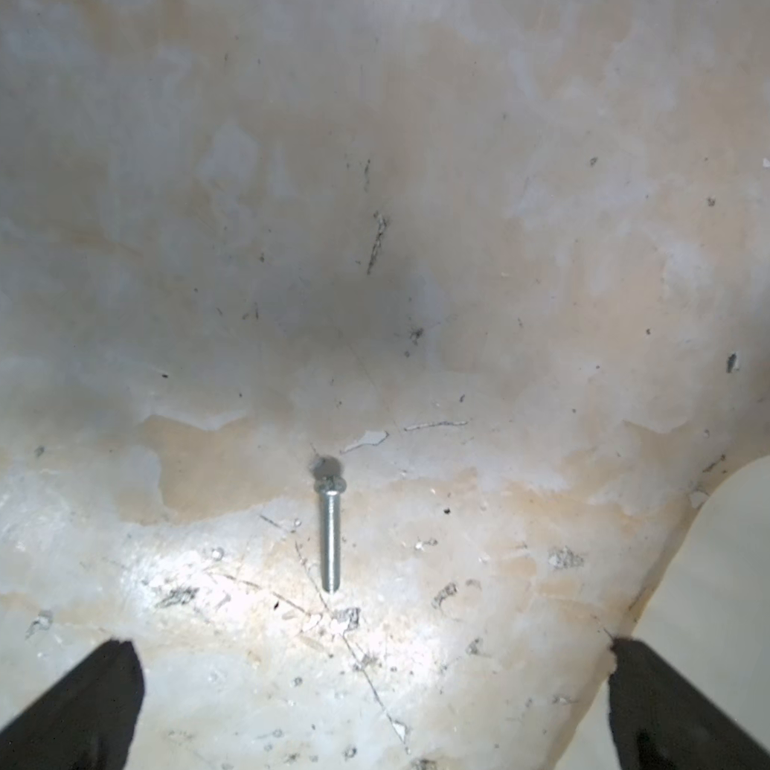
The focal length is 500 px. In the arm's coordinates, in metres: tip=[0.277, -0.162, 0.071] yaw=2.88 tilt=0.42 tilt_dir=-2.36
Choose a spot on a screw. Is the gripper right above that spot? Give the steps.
Screw: at (328, 486)
Where the gripper would land: (343, 537)
Offset right in the image ≈ -0.005 m
Offset up in the image ≈ 0.017 m
Image right, in the arm's axes = (cos(yaw), sin(yaw)) = (cos(2.88), sin(2.88)) = (-0.966, 0.259)
Image up, in the arm's axes = (-sin(yaw), cos(yaw)) = (-0.259, -0.966)
Move = offset right · image right + offset up · image up = -0.005 · (-0.966, 0.259) + 0.017 · (-0.259, -0.966) = (0.000, -0.018) m
Goal = tip + move = (0.277, -0.162) + (0.000, -0.018) = (0.277, -0.180) m
Distance to move = √(0.000² + (-0.018)²) = 0.018 m
Lined up (within 0.02 m)? 0.018 < 0.02, so yes
